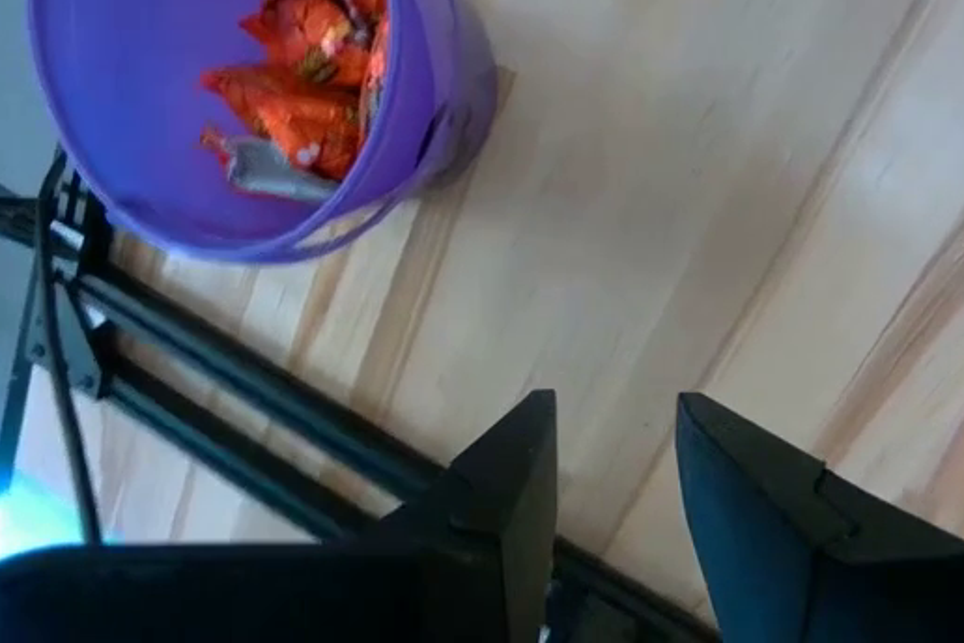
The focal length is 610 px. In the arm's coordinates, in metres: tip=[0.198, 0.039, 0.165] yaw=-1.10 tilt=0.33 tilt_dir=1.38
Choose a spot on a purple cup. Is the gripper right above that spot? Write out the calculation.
Purple cup: at (133, 28)
Where the gripper would land: (689, 298)
Gap right in the image ≈ -0.207 m
Gap up in the image ≈ 0.111 m
Image right, in the arm's axes = (cos(yaw), sin(yaw)) = (cos(-1.10), sin(-1.10)) = (0.454, -0.891)
Image up, in the arm's axes = (-sin(yaw), cos(yaw)) = (0.891, 0.454)
Move = gap right × image right + gap up × image up = -0.207 × (0.454, -0.891) + 0.111 × (0.891, 0.454) = (0.005, 0.235) m
New position = tip + move = (0.198, 0.039) + (0.005, 0.235) = (0.203, 0.274) m
Length of the move = √(0.005² + 0.235²) = 0.235 m
Lined up (within 0.02 m)? 0.235 ≥ 0.02, so no
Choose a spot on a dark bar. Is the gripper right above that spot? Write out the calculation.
Dark bar: at (232, 455)
Where the gripper would land: (689, 298)
Gap right in the image ≈ -0.260 m
Gap up in the image ≈ -0.099 m
Image right, in the arm's axes = (cos(yaw), sin(yaw)) = (cos(-1.10), sin(-1.10)) = (0.454, -0.891)
Image up, in the arm's axes = (-sin(yaw), cos(yaw)) = (0.891, 0.454)
Move = gap right × image right + gap up × image up = -0.260 × (0.454, -0.891) + (-0.099) × (0.891, 0.454) = (-0.206, 0.187) m
New position = tip + move = (0.198, 0.039) + (-0.206, 0.187) = (-0.008, 0.226) m
Length of the move = √((-0.206)² + 0.187²) = 0.278 m
Lined up (within 0.02 m)? 0.278 ≥ 0.02, so no
